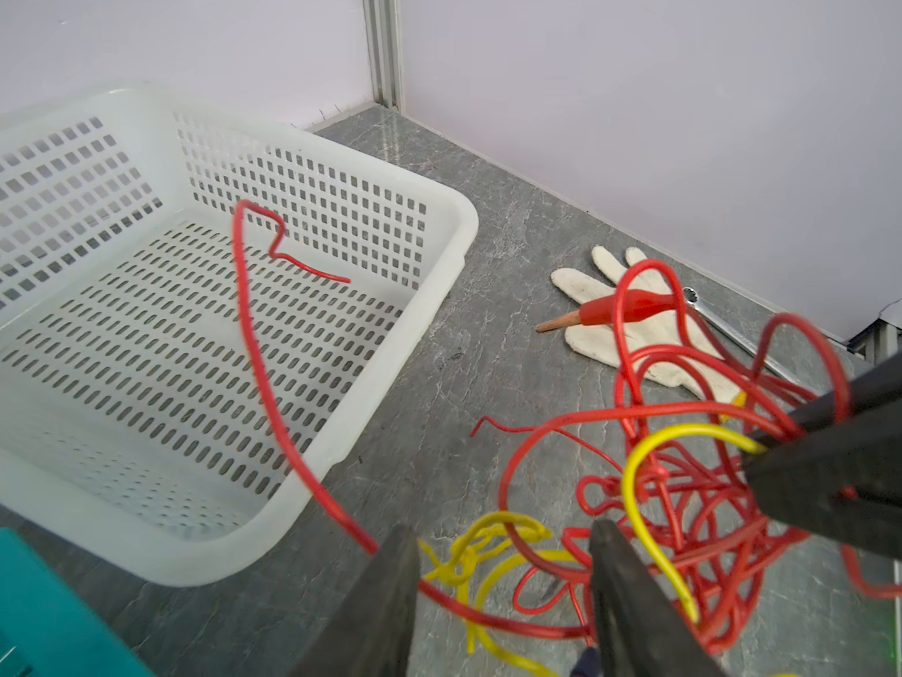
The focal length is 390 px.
1. Which side should I shove the white glove from, left or right, so it slides out of the frame across the more distant side edge?
Right.
2. Would shifting the gripper slightly rightward, as seen by the camera, bring it nearer to the white glove?
Yes.
3. Which side of the image, right or left, is farther from the teal basket @ (x=37, y=629)?
Right.
